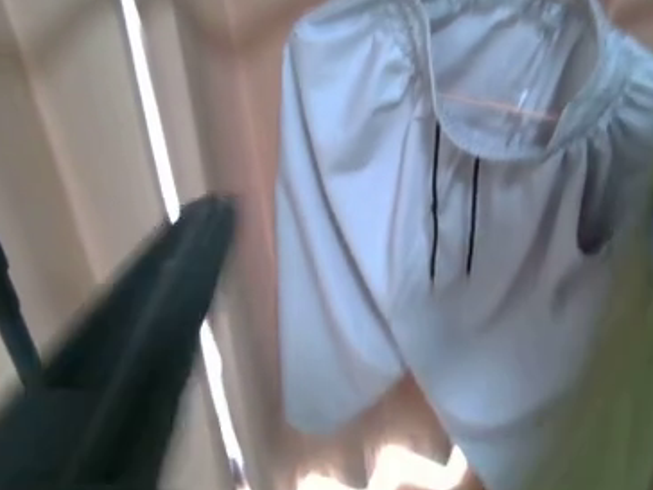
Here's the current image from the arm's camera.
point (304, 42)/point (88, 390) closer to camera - Point (88, 390)
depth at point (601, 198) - 21 inches
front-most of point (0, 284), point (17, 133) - Point (0, 284)
